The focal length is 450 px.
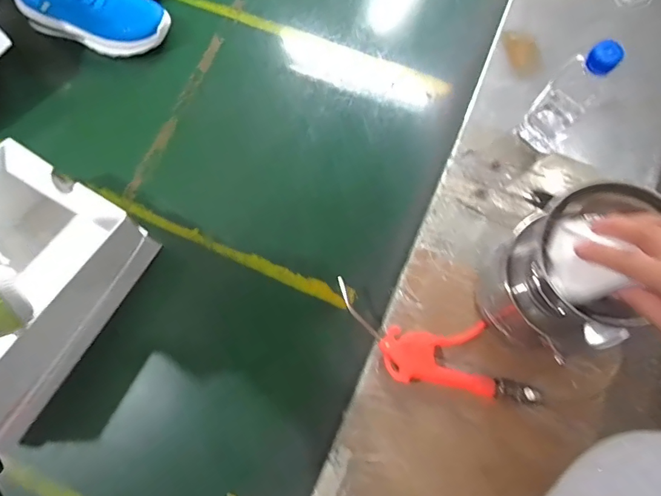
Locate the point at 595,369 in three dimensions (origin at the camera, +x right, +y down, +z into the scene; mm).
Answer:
(320, 146, 547)

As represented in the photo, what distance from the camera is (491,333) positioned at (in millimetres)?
551

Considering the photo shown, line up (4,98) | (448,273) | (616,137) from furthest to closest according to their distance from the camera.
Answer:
1. (4,98)
2. (616,137)
3. (448,273)

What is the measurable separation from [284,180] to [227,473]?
0.39 m

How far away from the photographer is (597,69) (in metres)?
0.49

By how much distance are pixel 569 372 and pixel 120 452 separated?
553mm

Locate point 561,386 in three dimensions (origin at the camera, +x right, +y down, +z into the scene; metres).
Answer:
(0.274, 0.165, 0.539)

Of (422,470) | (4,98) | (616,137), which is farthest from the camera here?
(4,98)

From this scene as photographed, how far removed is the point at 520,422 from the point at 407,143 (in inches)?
15.64

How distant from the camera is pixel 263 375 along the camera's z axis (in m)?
0.62

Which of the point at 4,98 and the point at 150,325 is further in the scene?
the point at 4,98

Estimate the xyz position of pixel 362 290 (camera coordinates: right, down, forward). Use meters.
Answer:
(0.043, 0.056, 0.599)

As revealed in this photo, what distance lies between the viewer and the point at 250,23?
2.387 ft

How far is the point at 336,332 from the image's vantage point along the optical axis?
0.62 meters

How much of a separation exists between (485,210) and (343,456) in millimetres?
353

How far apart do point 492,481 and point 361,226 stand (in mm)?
340

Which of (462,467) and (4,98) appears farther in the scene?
(4,98)

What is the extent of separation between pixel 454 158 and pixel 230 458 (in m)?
0.50

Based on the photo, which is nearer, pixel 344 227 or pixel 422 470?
pixel 422 470

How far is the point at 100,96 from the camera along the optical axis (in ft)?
2.25

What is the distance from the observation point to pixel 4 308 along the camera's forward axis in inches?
12.75

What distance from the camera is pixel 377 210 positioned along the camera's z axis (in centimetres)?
62.7

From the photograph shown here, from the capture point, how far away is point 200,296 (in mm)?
621
